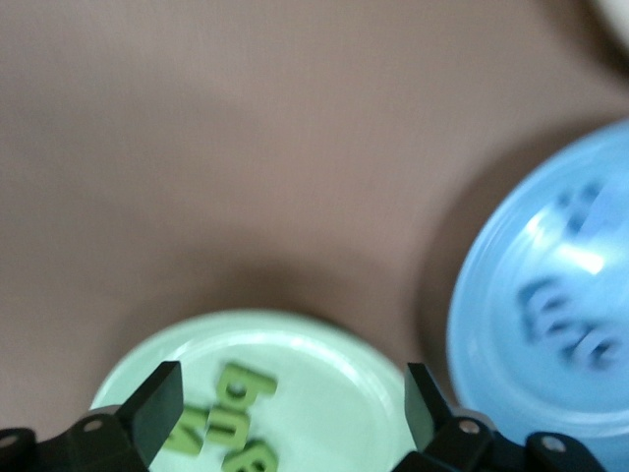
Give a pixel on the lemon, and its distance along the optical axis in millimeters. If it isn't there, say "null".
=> null
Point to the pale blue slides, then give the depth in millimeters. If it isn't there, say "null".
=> null
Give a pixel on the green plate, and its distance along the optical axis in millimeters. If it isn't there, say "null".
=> (325, 364), 213 millimetres
